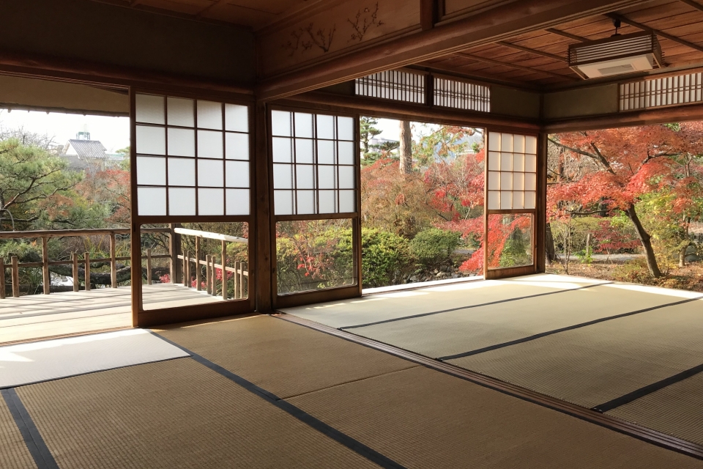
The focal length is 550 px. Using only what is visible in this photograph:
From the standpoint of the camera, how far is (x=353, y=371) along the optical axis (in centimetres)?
328

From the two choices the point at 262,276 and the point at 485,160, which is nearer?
the point at 262,276

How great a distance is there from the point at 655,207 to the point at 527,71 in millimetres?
3903

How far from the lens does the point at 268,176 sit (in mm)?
5137

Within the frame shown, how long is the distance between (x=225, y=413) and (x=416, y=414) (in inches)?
35.8

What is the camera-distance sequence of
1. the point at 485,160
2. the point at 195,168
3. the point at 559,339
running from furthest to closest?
the point at 485,160
the point at 195,168
the point at 559,339

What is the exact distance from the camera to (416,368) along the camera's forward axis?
3.35 m

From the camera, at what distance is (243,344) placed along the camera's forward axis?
12.8ft

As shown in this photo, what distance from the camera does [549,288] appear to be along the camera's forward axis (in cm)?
634

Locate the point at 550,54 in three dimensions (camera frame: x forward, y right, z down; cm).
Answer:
(569, 206, -186)

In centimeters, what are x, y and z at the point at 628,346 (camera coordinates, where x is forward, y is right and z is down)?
(380, 192, 77)

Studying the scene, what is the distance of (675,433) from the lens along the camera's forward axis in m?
2.40

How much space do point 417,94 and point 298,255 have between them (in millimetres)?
3342

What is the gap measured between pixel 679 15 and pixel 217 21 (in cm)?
377

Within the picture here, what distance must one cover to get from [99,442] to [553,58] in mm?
5523

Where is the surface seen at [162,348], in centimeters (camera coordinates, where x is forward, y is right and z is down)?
(379, -131, 79)

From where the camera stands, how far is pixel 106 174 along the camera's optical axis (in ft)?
32.3

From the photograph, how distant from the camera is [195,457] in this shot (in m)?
2.18

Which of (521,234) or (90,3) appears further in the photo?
(521,234)

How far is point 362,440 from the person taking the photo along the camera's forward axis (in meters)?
2.33

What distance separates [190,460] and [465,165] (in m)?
9.25

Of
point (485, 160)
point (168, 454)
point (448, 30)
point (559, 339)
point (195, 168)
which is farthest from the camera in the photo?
point (485, 160)

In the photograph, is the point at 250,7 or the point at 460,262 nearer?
the point at 250,7
